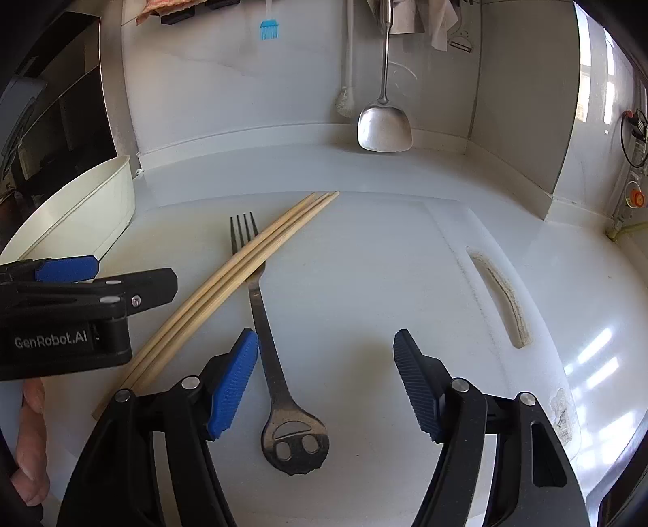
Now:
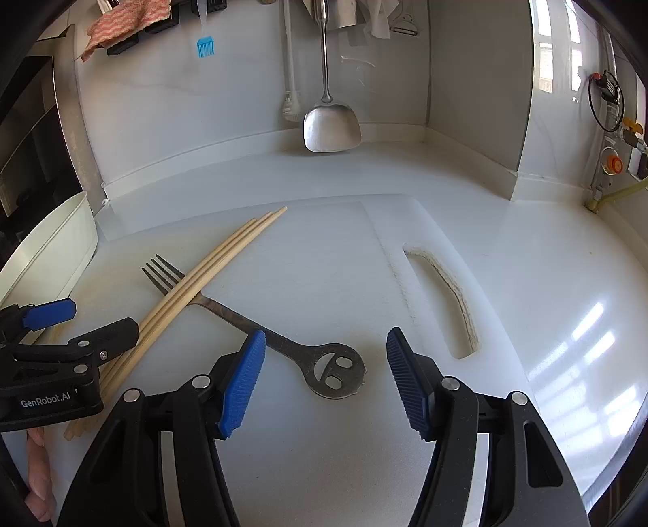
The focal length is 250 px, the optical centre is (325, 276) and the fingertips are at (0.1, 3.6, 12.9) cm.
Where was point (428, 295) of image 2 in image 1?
[489, 293]
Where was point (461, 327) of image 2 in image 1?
[512, 324]
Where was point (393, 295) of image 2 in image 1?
[463, 289]
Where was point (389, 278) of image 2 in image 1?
[459, 274]
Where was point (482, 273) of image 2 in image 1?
[528, 281]
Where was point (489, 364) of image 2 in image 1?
[536, 357]
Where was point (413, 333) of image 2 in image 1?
[483, 324]
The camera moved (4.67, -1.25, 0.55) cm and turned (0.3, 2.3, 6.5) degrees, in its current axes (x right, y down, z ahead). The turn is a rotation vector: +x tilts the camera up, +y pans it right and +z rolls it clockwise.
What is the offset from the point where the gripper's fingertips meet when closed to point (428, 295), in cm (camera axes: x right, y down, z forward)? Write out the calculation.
Match in image 1: (489, 293)
Lens distortion: too large to triangulate
Estimated depth ≈ 15.0 cm
Right of the camera ≈ 6.6 cm
Down from the camera ≈ 1.2 cm
From the fingertips = (right, down, depth) − fingertips = (6.6, 1.2, 15.0) − (0.1, 3.6, 12.9) = (6.5, -2.4, 2.1) cm
Would closing now pinch that exact spot? no
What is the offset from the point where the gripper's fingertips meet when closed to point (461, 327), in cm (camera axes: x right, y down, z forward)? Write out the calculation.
Match in image 1: (512, 324)
Lens distortion: too large to triangulate
Estimated depth ≈ 13.1 cm
Right of the camera ≈ 8.1 cm
Down from the camera ≈ 3.0 cm
From the fingertips = (right, down, depth) − fingertips = (8.1, 3.0, 13.1) − (0.1, 3.6, 12.9) = (8.0, -0.6, 0.2) cm
Would closing now pinch that exact spot? no
